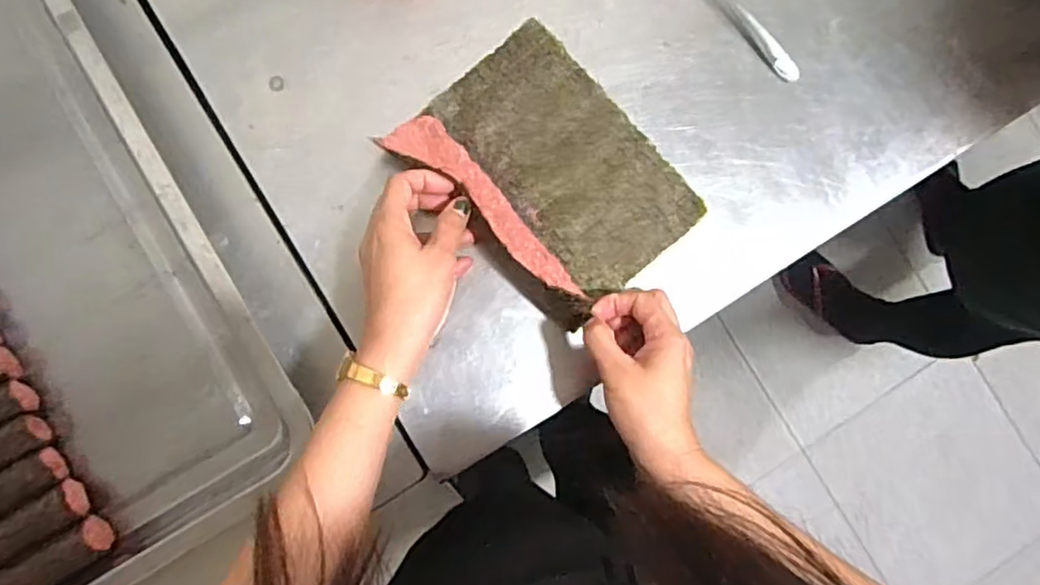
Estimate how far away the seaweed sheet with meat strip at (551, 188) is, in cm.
48.3
